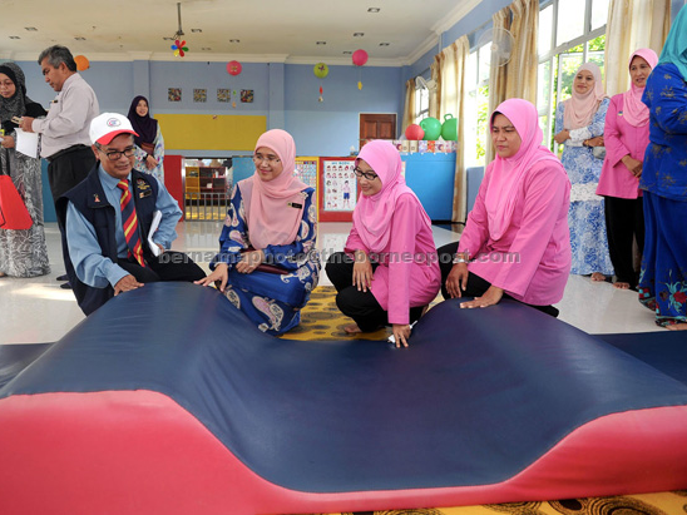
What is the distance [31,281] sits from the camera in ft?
11.3

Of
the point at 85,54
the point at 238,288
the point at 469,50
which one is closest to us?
the point at 238,288

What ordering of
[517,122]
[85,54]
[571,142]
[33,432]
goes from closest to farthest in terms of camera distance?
[33,432] → [517,122] → [571,142] → [85,54]

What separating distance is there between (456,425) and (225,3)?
26.3ft

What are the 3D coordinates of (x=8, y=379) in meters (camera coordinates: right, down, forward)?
(-0.97, 0.35, 1.55)

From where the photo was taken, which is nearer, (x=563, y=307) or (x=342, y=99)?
(x=563, y=307)

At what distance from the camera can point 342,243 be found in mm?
5285

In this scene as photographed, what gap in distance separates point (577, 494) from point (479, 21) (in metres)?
7.51

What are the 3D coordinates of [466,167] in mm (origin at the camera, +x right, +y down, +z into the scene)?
(1776, -1298, 7712)

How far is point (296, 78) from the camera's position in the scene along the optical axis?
11.6 meters

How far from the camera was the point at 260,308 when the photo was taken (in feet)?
7.47

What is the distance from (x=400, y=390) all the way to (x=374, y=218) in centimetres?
72

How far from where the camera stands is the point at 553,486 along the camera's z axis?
3.64 feet

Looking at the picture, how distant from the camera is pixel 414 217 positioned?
1.96 metres

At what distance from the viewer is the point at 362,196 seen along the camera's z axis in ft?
7.06

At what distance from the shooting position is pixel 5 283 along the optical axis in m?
3.36

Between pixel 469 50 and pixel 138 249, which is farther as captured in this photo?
pixel 469 50

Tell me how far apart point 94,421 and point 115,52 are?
464 inches

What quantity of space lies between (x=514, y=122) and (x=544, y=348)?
87 centimetres

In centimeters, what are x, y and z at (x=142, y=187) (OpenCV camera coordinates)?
(-76, -26, 201)

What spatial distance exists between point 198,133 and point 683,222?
414 inches

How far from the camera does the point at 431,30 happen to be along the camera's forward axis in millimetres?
9324
